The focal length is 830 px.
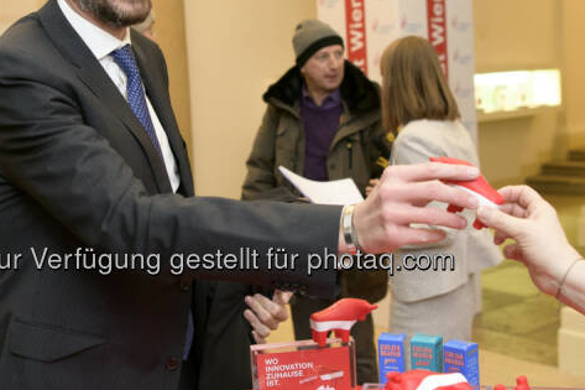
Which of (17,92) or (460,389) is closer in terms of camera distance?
(460,389)

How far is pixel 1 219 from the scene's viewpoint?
5.81 feet

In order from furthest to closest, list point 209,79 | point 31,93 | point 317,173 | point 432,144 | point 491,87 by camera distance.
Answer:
point 491,87
point 209,79
point 317,173
point 432,144
point 31,93

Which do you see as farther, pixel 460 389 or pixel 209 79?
pixel 209 79

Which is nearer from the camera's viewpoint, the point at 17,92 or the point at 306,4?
the point at 17,92

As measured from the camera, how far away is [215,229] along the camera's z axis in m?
1.49

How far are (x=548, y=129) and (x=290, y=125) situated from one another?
8723 mm

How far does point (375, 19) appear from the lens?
5281 mm

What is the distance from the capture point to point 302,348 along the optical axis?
1711mm

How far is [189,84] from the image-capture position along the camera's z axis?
27.4 feet

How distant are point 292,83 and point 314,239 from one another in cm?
293

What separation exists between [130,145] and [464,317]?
2.18 m

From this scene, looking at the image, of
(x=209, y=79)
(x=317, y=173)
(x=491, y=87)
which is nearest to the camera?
(x=317, y=173)

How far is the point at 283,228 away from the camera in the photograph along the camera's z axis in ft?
4.90

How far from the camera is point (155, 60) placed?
2.14 meters

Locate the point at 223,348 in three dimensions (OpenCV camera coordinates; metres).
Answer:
(-0.18, 0.38, 2.08)

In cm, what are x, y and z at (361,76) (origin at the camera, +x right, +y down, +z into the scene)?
(36, -62, 431)

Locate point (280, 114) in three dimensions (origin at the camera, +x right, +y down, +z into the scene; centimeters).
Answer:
(-7, -43, 438)

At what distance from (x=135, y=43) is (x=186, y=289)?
656mm

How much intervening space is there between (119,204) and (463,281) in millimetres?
2290

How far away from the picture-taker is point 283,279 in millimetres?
1523

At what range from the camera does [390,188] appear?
138cm

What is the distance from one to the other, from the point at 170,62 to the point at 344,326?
6.49m
